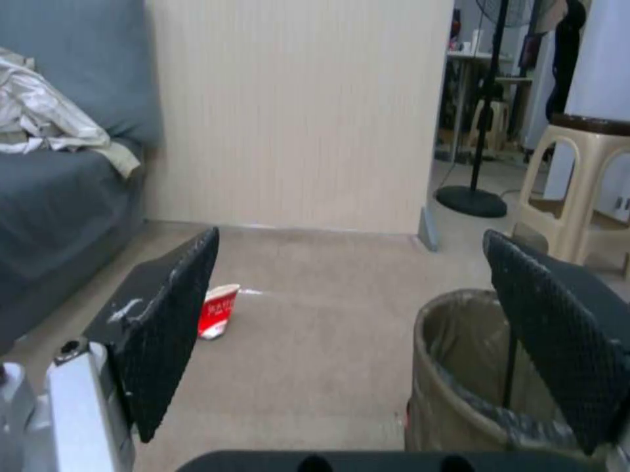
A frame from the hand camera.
How far is the spot at 206,391 away from the spot at 117,223? [centimetres] Just the number.
=> 59.4
Any idea how far the spot at 210,372 is from the spot at 402,336? [centimetres] Just the number.
=> 48.3
From this vantage point, how far off is the spot at 133,259? [centimetres] Just the number.
=> 104.3
How distant is the spot at 193,61 from the spot at 571,120? [centimetres] Just the number.
=> 139.9
How far away does the spot at 206,391 sit from the point where this was shot? [centimetres] Just the number.
=> 63.3
